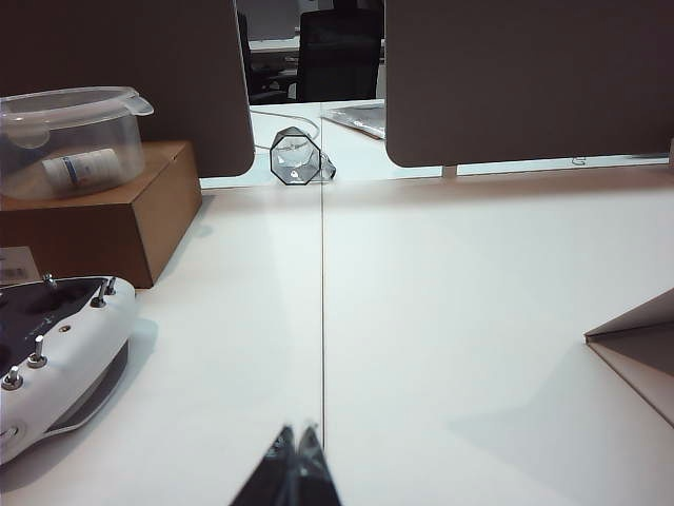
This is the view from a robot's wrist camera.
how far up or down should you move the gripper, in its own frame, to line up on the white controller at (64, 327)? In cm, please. 12.2 cm down
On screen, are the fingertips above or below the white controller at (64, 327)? below
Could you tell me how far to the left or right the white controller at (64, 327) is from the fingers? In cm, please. 18.3 cm to the left
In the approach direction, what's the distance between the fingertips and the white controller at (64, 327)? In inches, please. about 7.7 in
